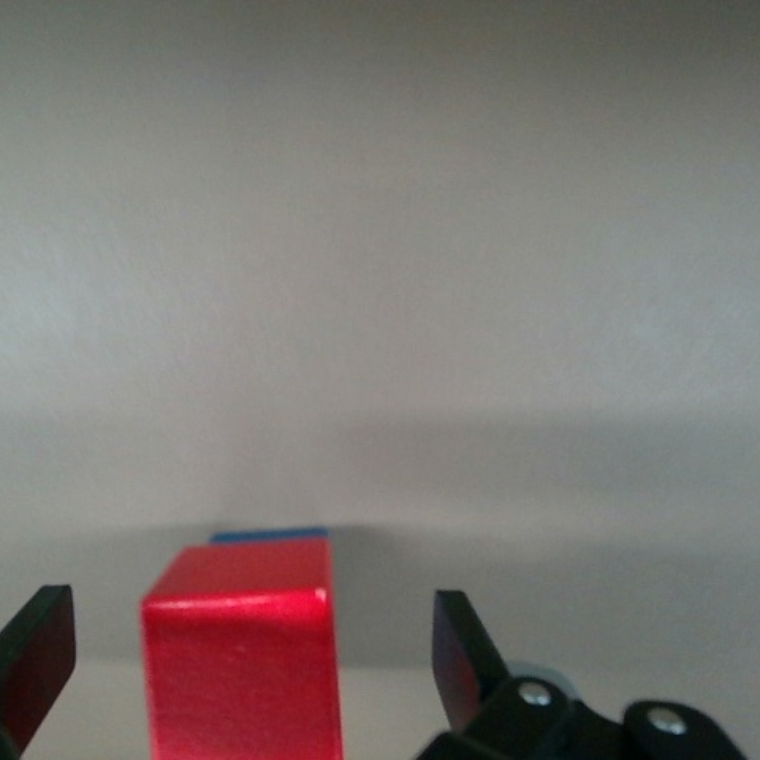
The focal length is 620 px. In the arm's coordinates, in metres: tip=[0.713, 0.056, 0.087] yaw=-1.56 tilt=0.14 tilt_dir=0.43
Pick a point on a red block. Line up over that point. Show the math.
Red block: pixel (244, 668)
Going straight down, the gripper lands at: (260, 603)
Offset right in the picture ~ -0.004 m
Offset up in the picture ~ -0.017 m
Picture right, in the arm's axes = (cos(yaw), sin(yaw)) = (cos(-1.56), sin(-1.56)) = (0.011, -1.000)
Picture up, in the arm's axes = (-sin(yaw), cos(yaw)) = (1.000, 0.011)
Move = offset right * picture right + offset up * picture up = -0.004 * (0.011, -1.000) + (-0.017) * (1.000, 0.011) = (-0.017, 0.004) m
Goal = tip + move = (0.713, 0.056) + (-0.017, 0.004) = (0.696, 0.060) m
Distance to move = sqrt((-0.017)**2 + 0.004**2) = 0.017 m
Lined up to begin with (within 0.02 m)? 0.017 < 0.02, so yes
